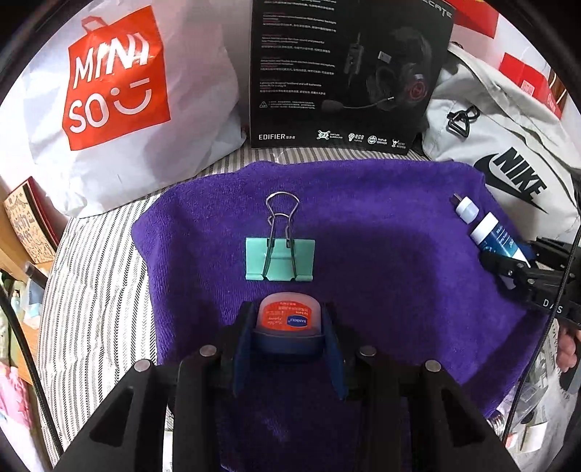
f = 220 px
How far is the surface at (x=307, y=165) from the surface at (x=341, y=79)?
Approx. 4.4 inches.
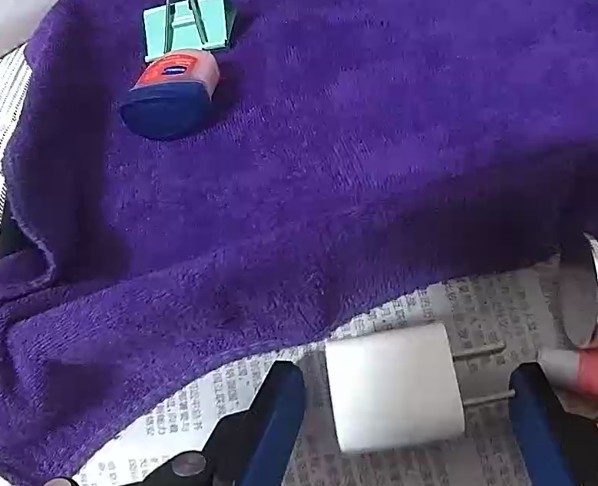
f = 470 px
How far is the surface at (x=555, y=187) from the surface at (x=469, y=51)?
Approx. 3.7 inches.
